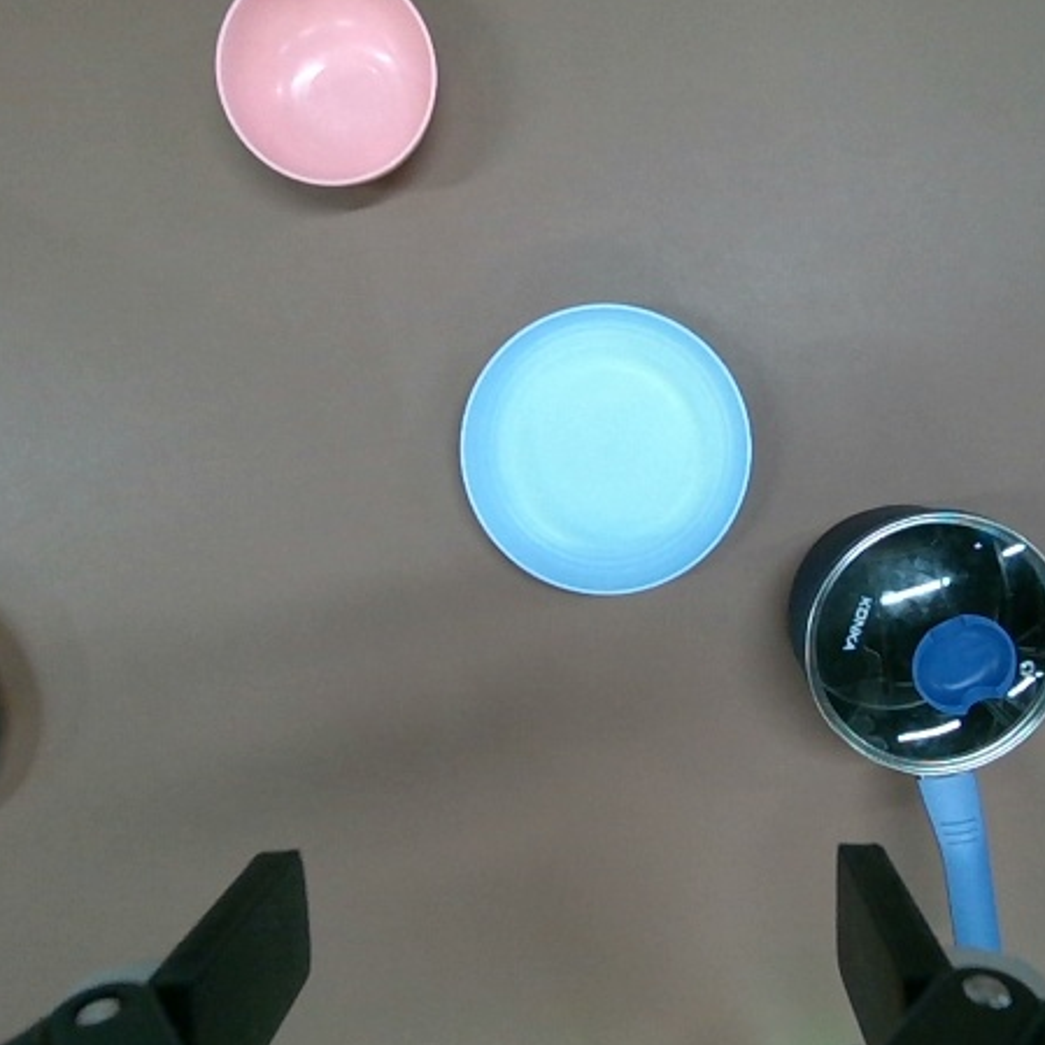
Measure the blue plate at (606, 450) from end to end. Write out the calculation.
Actual span ≈ 20.2 cm
Edges: (459, 449), (752, 449)
Span in the image = 752 - 459 = 293 px
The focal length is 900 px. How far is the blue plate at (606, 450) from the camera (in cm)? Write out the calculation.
Distance from the camera = focal length * actual span / span in the image = 900 * 20.2 / 293 = 62.0 cm
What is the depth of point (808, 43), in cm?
60.4
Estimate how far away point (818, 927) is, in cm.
68.5
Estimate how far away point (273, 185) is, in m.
0.614
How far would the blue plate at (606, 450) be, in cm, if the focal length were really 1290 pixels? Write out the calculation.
Distance from the camera = focal length * actual span / span in the image = 1290 * 20.2 / 293 = 88.9 cm
